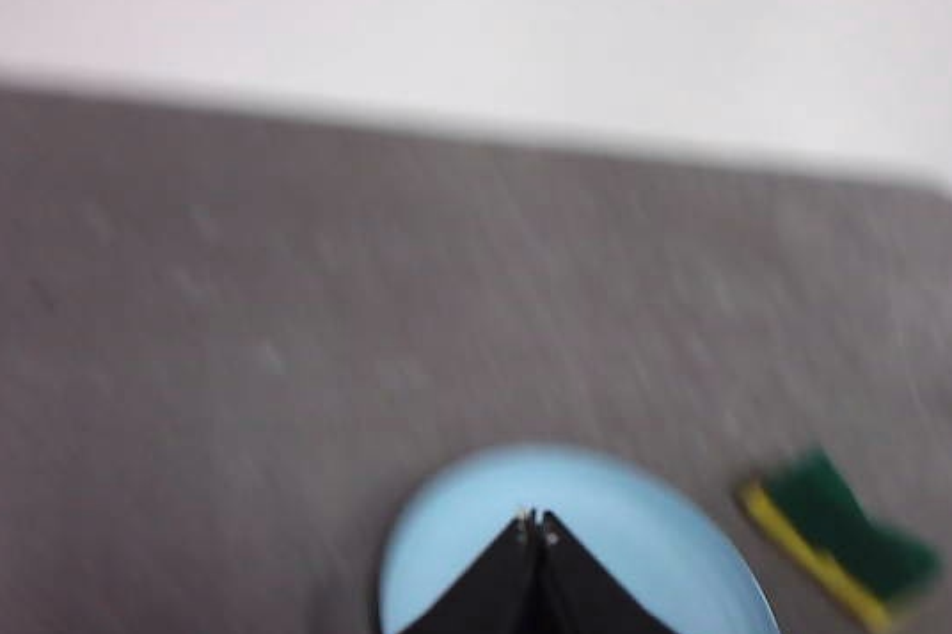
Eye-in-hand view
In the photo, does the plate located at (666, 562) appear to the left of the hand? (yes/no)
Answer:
No
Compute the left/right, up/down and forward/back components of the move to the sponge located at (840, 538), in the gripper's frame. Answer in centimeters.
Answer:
18.3 centimeters to the right, then 18.9 centimeters down, then 30.5 centimeters forward
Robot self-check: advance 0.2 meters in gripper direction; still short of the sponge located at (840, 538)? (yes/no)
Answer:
Yes
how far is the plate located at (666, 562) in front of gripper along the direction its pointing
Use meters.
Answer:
0.266 meters
